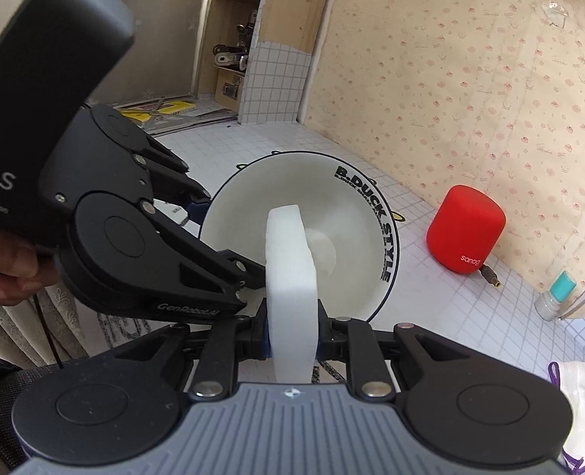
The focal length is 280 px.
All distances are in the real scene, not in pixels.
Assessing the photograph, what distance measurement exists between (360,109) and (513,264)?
1.140ft

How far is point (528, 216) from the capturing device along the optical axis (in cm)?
28.3

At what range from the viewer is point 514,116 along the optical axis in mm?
257

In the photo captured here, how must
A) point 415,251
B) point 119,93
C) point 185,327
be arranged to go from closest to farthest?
point 185,327, point 415,251, point 119,93

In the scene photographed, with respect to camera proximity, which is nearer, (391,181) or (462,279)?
(462,279)

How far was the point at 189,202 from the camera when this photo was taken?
0.165 m

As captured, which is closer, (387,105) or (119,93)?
(387,105)

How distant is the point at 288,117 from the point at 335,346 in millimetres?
532

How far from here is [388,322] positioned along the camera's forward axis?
0.210 meters

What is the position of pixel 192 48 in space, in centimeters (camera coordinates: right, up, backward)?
(-22.4, 42.4, -51.0)

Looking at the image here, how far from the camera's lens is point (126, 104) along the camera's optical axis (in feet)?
1.488

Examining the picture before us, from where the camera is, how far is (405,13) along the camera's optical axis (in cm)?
30.8

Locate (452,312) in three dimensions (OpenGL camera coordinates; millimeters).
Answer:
(149, -70, -232)

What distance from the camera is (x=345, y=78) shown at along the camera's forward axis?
1.449ft

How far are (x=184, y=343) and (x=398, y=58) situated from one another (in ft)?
1.486

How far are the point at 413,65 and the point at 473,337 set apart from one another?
1.207 feet

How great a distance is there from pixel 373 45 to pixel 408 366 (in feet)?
1.544

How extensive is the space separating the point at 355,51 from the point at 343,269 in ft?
1.362

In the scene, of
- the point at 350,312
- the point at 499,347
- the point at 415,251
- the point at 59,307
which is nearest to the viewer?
the point at 350,312

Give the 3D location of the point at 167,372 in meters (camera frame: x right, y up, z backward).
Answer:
(-0.032, -0.035, -0.063)

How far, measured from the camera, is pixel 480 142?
0.309m

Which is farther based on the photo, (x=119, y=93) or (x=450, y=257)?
(x=119, y=93)

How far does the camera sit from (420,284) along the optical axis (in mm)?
254
